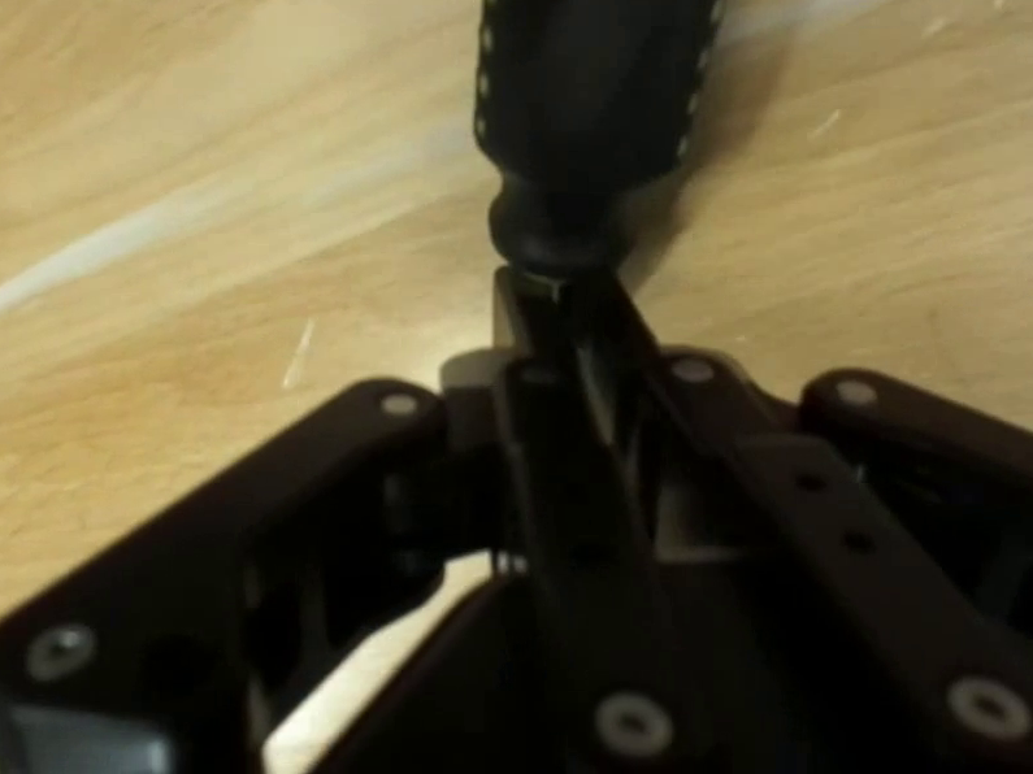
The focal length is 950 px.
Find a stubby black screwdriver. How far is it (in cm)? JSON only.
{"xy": [611, 34], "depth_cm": 12.8}
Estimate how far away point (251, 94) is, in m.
0.17
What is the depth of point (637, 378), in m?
0.14
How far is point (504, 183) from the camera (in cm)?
15.6
